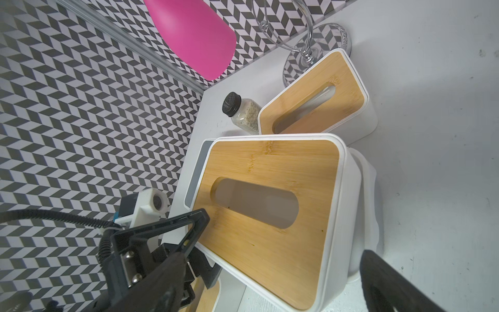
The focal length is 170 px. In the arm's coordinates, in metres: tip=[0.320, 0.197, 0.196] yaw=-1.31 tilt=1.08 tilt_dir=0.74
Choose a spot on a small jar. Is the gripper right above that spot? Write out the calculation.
Small jar: at (240, 108)
Going straight down, the gripper lands at: (304, 259)
Error right in the image: about -0.133 m
Error up in the image: about 0.231 m
Image right, in the arm's axes = (cos(yaw), sin(yaw)) = (cos(-1.31), sin(-1.31)) = (0.258, -0.966)
Image up, in the arm's axes = (-sin(yaw), cos(yaw)) = (0.966, 0.258)
Move = error right * image right + error up * image up = -0.133 * (0.258, -0.966) + 0.231 * (0.966, 0.258) = (0.189, 0.188) m
New position = tip + move = (0.320, 0.197) + (0.189, 0.188) = (0.509, 0.385) m
Length of the move = sqrt(0.189^2 + 0.188^2) = 0.267 m
Lined up (within 0.02 m)? 0.267 >= 0.02, so no
